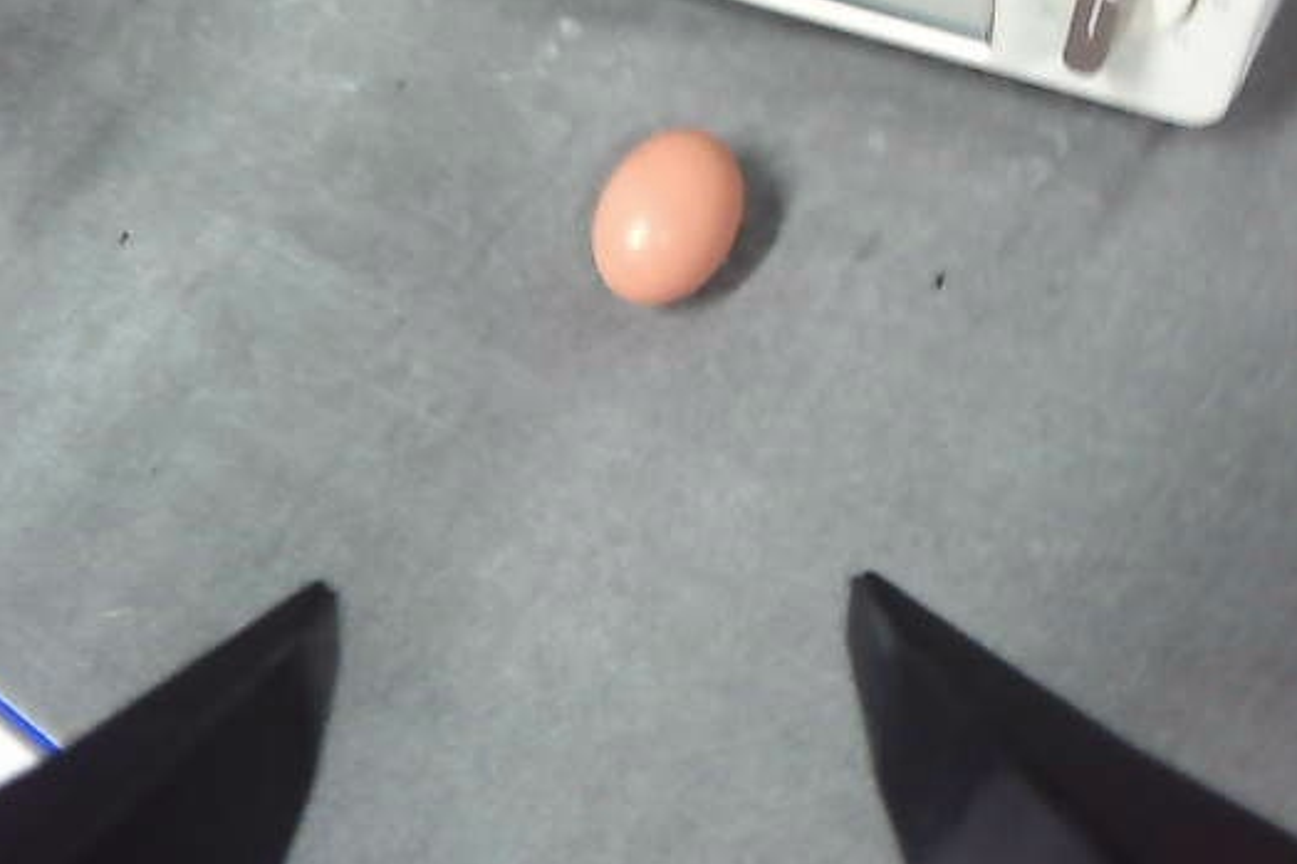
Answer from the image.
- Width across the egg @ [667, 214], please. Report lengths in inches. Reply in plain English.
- Best guess: 1.7 inches.
